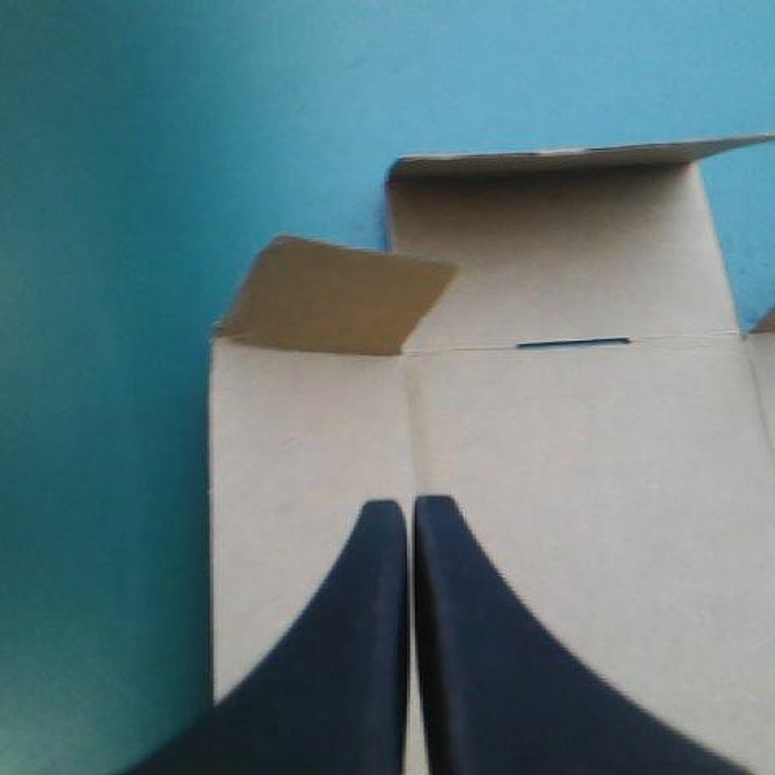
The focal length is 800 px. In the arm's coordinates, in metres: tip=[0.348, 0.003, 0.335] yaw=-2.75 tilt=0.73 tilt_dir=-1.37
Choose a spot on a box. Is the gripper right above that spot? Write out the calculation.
Box: pixel (601, 469)
Where the gripper would land: (316, 614)
Error right in the image ~ 0.131 m
Error up in the image ~ 0.061 m
Image right, in the arm's axes = (cos(yaw), sin(yaw)) = (cos(-2.75), sin(-2.75)) = (-0.924, -0.382)
Image up, in the arm's axes = (-sin(yaw), cos(yaw)) = (0.382, -0.924)
Move = error right * image right + error up * image up = 0.131 * (-0.924, -0.382) + 0.061 * (0.382, -0.924) = (-0.098, -0.106) m
New position = tip + move = (0.348, 0.003) + (-0.098, -0.106) = (0.250, -0.103) m
Length of the move = sqrt((-0.098)**2 + (-0.106)**2) = 0.144 m
Lined up (within 0.02 m)? 0.144 >= 0.02, so no
